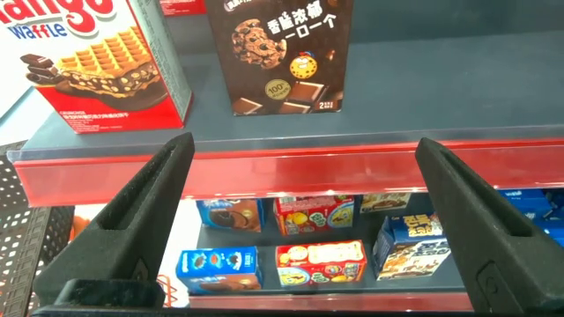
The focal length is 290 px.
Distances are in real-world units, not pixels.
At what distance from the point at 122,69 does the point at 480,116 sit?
10.38 inches

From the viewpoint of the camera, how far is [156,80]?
0.667 feet

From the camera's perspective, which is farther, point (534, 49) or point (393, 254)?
point (393, 254)

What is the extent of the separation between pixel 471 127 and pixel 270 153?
15.1 centimetres

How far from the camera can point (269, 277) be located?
1.769 feet

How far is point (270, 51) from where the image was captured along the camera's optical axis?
19.4cm

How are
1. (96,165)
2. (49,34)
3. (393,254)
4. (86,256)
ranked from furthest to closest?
(393,254), (96,165), (49,34), (86,256)

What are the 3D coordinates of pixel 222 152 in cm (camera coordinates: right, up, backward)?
(-4.5, 0.8, -22.0)

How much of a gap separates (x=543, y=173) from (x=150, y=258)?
0.269 metres

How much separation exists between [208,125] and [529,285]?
0.211 metres

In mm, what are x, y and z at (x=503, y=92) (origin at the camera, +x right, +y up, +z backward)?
(185, 58, -237)

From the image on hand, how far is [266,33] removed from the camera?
0.605 feet

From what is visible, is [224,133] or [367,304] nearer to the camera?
[224,133]

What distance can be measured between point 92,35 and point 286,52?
0.121 meters

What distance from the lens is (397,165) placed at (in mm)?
216

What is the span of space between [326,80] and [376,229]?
0.461m

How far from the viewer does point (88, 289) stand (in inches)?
2.44

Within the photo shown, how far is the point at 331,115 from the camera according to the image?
0.232m

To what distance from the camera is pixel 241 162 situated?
218 millimetres

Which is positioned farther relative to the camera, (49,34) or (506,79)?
(506,79)

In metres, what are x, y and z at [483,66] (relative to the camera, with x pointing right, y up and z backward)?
(0.186, 0.089, -0.263)

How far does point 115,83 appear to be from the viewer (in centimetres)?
20.3

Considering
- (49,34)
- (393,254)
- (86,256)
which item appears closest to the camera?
(86,256)
